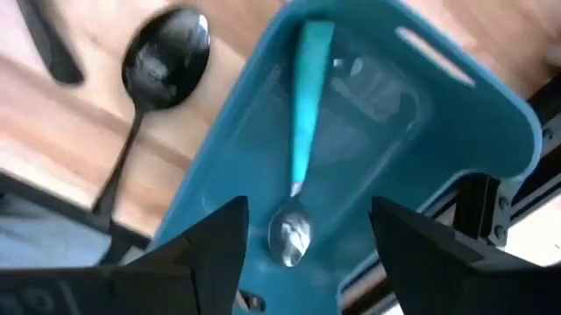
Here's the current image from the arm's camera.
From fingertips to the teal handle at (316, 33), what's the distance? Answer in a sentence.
The gap is 9.8 cm.
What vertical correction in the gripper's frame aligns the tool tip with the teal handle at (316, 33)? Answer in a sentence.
Move the gripper 6.5 cm up.
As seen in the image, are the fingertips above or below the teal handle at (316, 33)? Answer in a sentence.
In the image, the fingertips are below the teal handle at (316, 33).
